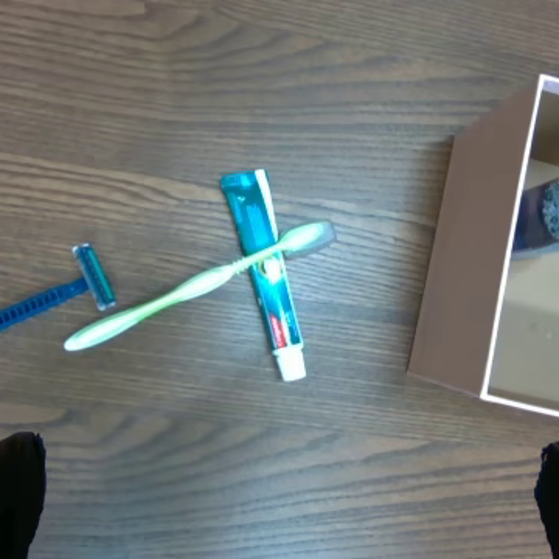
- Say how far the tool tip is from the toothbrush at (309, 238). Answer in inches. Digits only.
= 9.9
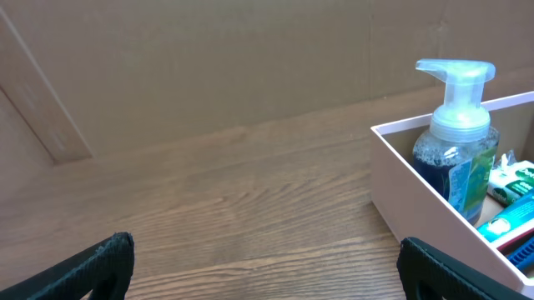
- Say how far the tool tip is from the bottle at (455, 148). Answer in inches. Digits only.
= 8.2
